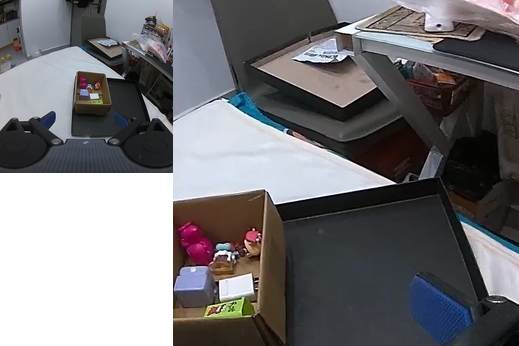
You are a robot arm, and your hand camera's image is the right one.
Prompt: Between the tray located at column 376, row 254 and the surface at column 275, row 11, how much farther out is the latter?
Response: 55.6 cm

Prompt: How far is the box located at column 216, row 286 from me, looking through this camera?
Response: 47.9 cm

Prompt: Identify whichever of the surface at column 466, row 147 and the surface at column 275, row 278 lies farther from the camera.
Response: The surface at column 466, row 147

